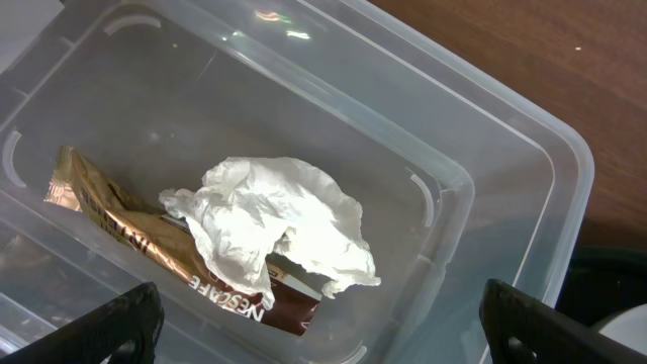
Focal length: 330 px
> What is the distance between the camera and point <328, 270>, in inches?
The camera is 7.4 in from point <328, 270>.
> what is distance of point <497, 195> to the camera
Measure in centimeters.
Close to 20.3 cm.
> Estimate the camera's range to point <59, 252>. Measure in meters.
Somewhere near 0.207 m.
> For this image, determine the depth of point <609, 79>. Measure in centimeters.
That's 28.8 cm.
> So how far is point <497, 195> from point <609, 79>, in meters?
The distance is about 0.195 m.
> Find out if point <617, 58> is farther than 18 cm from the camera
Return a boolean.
true
